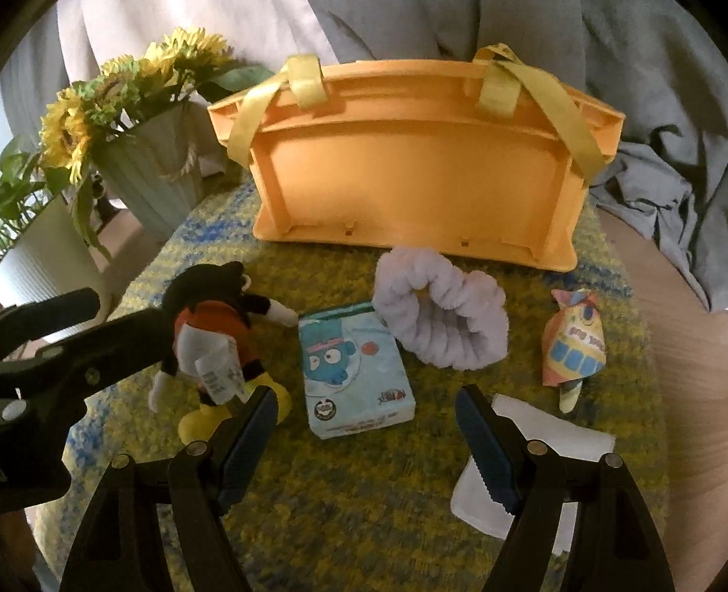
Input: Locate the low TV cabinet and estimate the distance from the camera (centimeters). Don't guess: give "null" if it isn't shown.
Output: null
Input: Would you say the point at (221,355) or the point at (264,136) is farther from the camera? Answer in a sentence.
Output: The point at (264,136) is further.
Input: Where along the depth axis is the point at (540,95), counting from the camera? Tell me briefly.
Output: Around 10.6 cm.
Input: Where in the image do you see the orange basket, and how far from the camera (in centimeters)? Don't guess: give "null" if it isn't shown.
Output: (414,173), 19.0 cm
